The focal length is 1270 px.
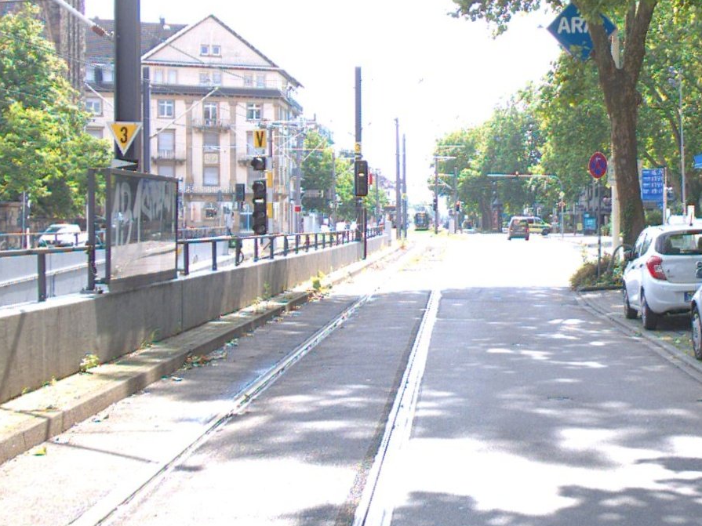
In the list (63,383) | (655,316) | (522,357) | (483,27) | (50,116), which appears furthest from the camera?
(50,116)

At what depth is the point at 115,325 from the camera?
1316 cm

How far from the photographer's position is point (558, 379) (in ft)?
40.8

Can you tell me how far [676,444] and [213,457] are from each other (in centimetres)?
315

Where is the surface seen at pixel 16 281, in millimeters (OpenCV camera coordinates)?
(-8601, 417, 34014)

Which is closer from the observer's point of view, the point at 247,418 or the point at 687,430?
the point at 687,430

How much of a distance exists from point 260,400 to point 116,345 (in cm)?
253

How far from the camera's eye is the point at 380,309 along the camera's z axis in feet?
75.4

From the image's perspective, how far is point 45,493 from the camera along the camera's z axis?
7.54 m

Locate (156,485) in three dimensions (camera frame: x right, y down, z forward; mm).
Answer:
(-1138, 1250, 7719)

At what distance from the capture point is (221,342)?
52.5 ft

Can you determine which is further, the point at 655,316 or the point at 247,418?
the point at 655,316

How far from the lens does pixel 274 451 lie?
8621mm

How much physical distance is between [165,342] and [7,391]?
4.91m

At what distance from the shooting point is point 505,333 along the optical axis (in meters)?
17.7

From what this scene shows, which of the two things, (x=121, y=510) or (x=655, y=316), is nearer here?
(x=121, y=510)

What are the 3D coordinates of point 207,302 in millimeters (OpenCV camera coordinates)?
(-1963, 518, 17914)

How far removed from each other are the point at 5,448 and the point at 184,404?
279 cm

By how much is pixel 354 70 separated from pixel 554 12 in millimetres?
11293

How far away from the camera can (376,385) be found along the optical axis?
1209 cm

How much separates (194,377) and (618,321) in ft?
30.1

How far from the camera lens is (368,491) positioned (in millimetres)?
7332

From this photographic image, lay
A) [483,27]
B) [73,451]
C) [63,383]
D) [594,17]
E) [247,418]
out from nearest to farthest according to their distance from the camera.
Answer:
[73,451] < [247,418] < [63,383] < [594,17] < [483,27]
